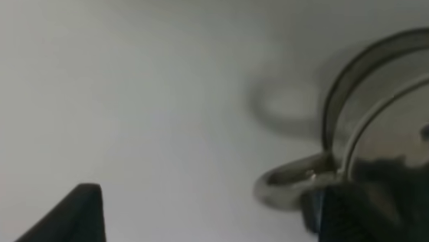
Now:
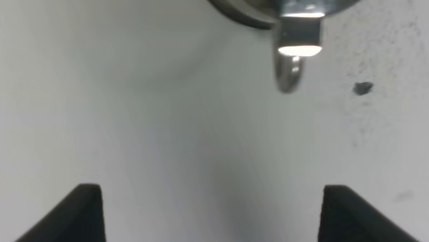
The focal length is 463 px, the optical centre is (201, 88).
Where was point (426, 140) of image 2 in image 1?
out of view
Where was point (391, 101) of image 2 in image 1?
out of view
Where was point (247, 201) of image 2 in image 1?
out of view
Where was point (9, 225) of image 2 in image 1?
out of view
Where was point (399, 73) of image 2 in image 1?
out of view
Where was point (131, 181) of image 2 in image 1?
out of view
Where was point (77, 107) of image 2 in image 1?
out of view
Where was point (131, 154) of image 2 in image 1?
out of view
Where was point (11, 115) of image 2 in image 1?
out of view
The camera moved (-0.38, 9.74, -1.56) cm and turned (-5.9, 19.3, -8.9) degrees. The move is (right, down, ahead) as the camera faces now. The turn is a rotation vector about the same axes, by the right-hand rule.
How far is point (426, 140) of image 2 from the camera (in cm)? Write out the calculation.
Match in image 1: out of view, so can't triangulate
Depth by eye ≈ 29.7 cm
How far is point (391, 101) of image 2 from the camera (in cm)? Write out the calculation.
Match in image 1: out of view, so can't triangulate
Depth by eye ≈ 29.1 cm
